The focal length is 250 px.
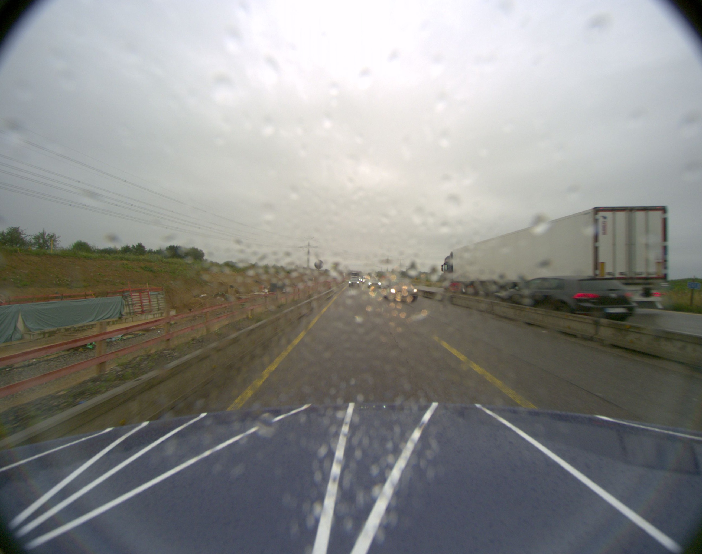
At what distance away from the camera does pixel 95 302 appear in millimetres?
26899

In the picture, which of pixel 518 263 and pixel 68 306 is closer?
pixel 518 263

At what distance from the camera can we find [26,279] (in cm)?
2480

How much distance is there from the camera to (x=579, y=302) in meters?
6.84

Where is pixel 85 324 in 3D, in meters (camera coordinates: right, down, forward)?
(-26.92, 4.48, 24.90)

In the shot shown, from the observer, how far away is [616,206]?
8.57m

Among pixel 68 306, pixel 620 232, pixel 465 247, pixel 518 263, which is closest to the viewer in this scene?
pixel 620 232

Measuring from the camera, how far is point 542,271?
12.0 meters

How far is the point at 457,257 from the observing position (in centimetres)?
2218

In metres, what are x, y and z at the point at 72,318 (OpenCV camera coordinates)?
(-27.83, 3.86, 24.47)

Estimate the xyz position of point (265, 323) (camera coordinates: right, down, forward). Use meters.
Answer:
(-2.47, 1.24, 7.03)

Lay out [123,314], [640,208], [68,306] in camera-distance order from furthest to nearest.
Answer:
[123,314] → [68,306] → [640,208]

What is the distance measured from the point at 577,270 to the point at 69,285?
44.5 metres

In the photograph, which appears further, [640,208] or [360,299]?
[360,299]

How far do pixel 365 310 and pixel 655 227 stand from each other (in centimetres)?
1036

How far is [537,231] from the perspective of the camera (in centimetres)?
1233

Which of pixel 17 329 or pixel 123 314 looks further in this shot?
pixel 123 314

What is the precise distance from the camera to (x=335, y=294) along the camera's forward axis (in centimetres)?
2407

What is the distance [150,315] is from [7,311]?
11815mm

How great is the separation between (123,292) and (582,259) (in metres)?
45.0

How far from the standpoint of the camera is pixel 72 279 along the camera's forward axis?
28.6m

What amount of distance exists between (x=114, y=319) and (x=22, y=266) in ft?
33.1

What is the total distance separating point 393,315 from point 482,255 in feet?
35.6
